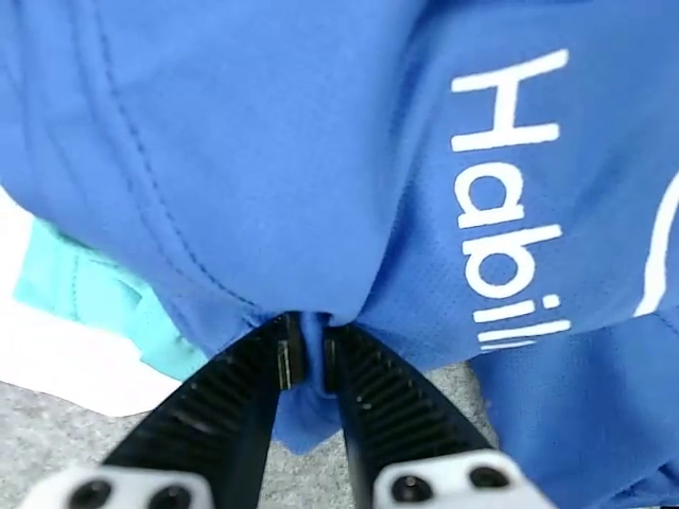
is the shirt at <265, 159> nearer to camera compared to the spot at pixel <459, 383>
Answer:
Yep
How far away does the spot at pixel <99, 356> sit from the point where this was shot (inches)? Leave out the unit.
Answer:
6.3
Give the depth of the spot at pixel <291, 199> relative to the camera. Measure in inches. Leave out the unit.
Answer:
4.2
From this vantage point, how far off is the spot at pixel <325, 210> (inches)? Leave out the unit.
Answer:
4.2
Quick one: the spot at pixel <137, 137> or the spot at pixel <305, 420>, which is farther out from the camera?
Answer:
spot at pixel <305, 420>
